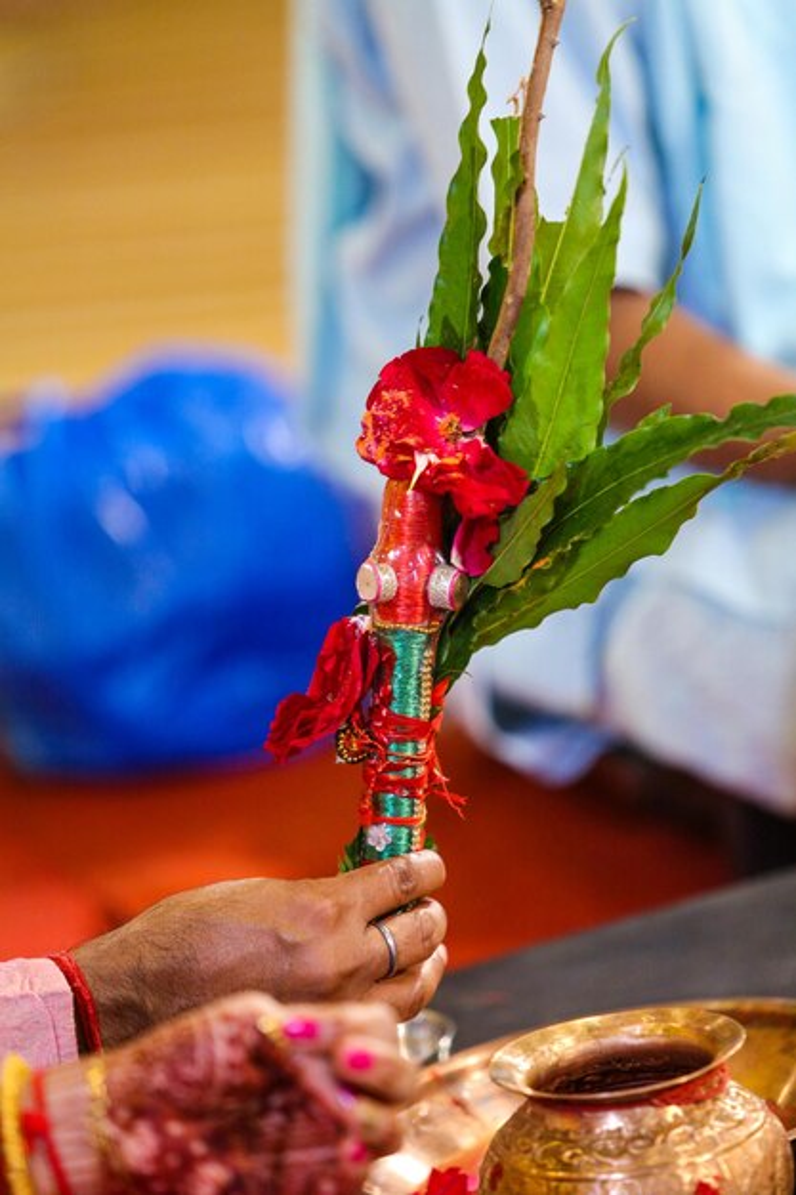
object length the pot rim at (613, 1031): 3.7 inches
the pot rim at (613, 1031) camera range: 39.6 inches
